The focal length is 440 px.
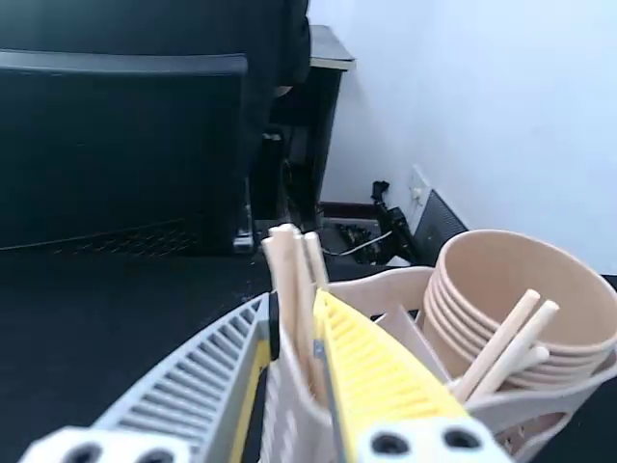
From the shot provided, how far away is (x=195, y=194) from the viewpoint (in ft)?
1.836

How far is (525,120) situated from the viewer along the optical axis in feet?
3.458

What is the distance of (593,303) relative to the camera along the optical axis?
21.5 cm

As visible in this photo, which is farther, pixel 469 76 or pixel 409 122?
pixel 409 122

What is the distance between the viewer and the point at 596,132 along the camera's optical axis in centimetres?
86.3

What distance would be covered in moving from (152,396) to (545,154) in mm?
1102

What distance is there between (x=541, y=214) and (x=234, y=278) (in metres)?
0.854

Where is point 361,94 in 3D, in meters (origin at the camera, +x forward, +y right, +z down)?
(1.831, 0.263, -0.549)

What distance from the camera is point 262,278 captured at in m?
0.433

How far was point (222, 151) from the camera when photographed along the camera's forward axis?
0.522 m

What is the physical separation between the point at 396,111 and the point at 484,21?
56.4 centimetres

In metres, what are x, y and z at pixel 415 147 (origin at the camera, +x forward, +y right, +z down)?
(1.585, 0.426, -0.284)

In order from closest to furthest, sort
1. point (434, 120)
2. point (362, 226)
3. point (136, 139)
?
1. point (136, 139)
2. point (434, 120)
3. point (362, 226)

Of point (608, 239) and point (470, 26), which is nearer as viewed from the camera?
point (608, 239)

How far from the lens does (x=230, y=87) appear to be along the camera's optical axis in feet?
1.513

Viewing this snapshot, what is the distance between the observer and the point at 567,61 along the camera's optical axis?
0.929 meters

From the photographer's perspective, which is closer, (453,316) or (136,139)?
(453,316)

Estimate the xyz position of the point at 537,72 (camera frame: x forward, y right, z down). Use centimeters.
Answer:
(101.5, 55.2, -35.3)

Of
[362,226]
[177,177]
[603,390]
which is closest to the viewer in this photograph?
[603,390]

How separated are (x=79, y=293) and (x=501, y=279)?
33.5 centimetres

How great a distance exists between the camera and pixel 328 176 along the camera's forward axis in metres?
2.053

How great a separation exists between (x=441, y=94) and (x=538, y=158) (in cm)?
48.8

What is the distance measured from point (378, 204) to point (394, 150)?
0.860 ft
